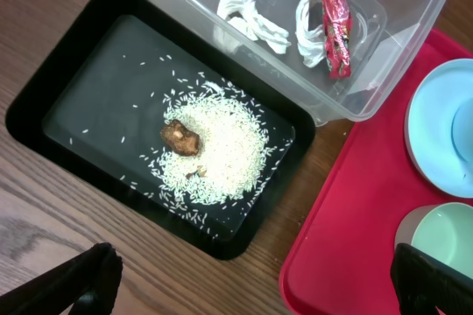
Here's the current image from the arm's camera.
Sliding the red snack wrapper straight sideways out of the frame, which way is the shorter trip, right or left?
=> right
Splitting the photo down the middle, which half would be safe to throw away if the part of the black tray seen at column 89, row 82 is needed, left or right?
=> right
